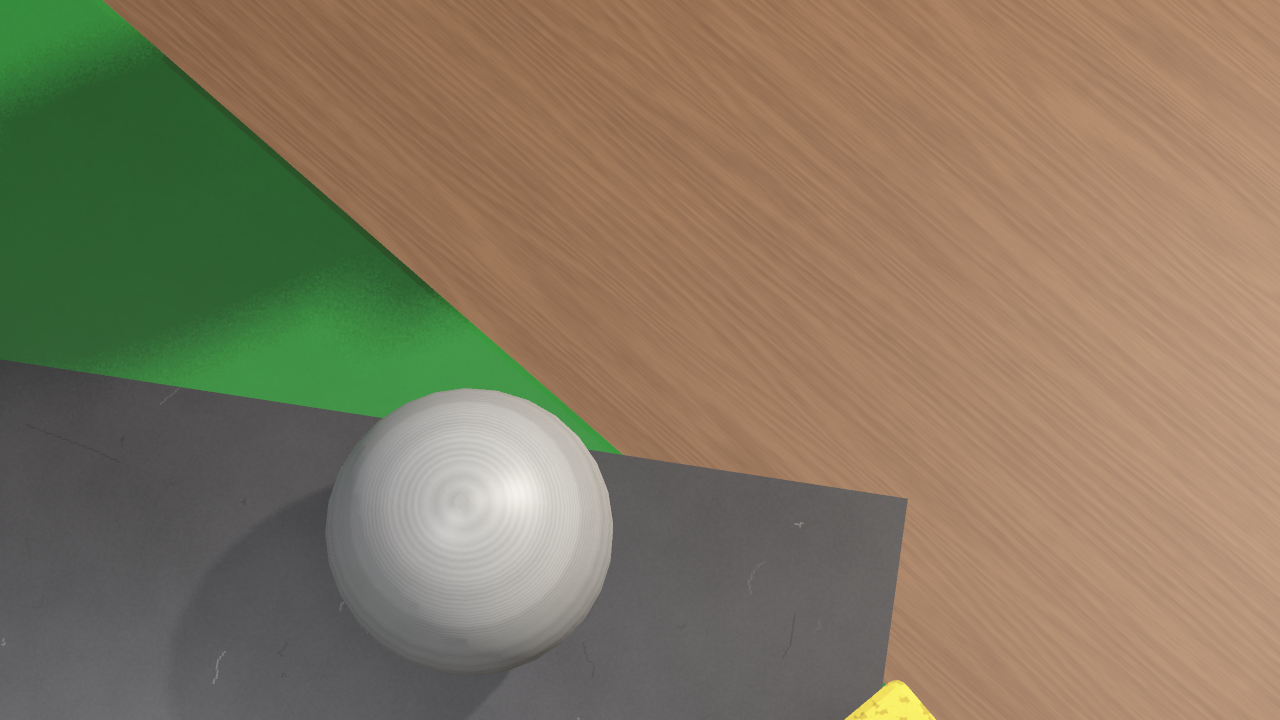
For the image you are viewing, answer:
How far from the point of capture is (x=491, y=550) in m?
0.64

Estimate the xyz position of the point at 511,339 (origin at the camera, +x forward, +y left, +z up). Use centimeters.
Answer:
(139.2, 6.2, 1.0)

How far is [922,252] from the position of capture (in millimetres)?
1404

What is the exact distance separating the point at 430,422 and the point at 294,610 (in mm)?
77

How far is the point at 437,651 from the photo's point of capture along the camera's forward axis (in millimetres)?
650

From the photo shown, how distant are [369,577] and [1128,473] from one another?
2.582 ft

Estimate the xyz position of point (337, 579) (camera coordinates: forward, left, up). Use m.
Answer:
(0.660, 0.069, -0.050)

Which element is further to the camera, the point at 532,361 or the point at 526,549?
the point at 532,361

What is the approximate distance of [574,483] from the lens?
2.138 ft

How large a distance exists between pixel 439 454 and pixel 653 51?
0.81 metres

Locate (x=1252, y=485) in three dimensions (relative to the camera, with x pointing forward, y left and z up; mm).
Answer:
(1375, -292, -60)

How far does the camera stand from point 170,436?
710mm

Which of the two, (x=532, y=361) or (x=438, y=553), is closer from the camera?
(x=438, y=553)

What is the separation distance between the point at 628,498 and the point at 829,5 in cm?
76.5

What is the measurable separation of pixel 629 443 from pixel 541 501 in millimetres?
736

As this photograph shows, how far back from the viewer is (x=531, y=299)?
1397 mm

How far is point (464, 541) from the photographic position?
0.64 m

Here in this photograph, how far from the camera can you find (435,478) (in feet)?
2.10

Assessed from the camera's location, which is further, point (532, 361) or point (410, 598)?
point (532, 361)

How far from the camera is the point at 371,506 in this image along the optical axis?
645mm

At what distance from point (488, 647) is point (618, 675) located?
56mm
